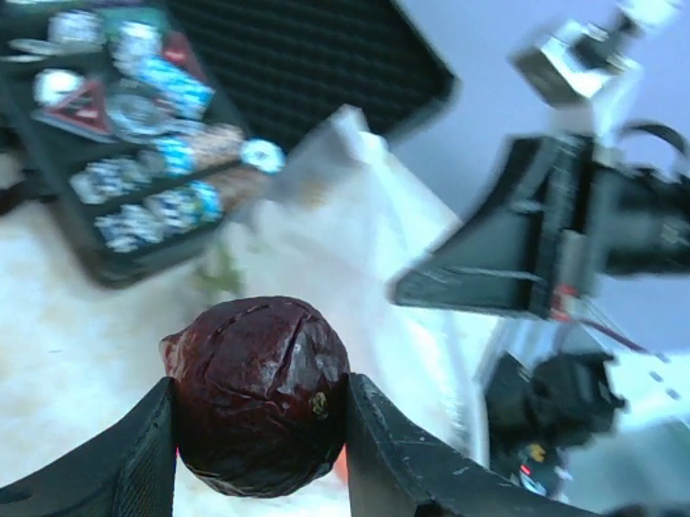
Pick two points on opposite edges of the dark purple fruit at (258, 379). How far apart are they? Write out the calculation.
True span ≈ 4.7 cm
Opposite edges: (246, 300), (277, 495)
Apparent span = √((277 − 246)² + (495 − 300)²) = 197 px
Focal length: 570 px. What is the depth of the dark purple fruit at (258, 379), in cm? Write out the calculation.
Distance from the camera = focal length × true span / apparent span = 570 × 4.7 / 197 = 13.6 cm
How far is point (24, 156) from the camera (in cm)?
49.7
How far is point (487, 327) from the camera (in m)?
0.722
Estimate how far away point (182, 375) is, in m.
0.133
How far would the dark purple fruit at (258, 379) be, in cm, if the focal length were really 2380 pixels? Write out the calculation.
Distance from the camera = focal length × true span / apparent span = 2380 × 4.7 / 197 = 56.8 cm
